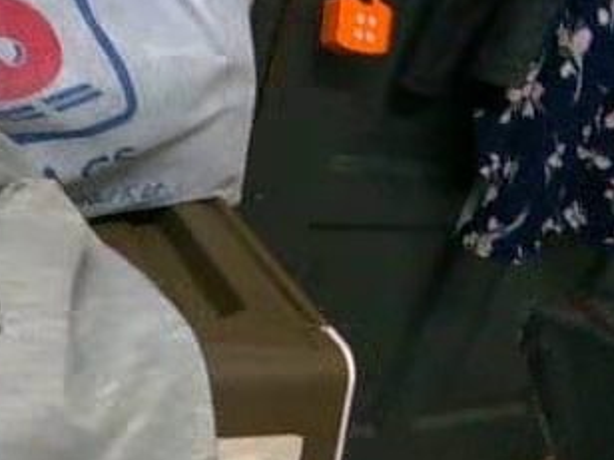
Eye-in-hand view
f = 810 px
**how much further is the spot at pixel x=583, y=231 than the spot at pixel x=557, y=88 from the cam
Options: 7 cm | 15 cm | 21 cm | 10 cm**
21 cm

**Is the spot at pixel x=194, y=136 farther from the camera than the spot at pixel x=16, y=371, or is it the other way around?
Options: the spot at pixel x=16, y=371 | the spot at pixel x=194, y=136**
the spot at pixel x=194, y=136

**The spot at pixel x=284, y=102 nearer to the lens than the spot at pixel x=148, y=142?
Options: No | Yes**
No

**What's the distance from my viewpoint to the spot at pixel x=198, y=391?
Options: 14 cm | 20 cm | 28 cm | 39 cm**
28 cm

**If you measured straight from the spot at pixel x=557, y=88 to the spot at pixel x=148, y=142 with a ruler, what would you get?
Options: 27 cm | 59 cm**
59 cm

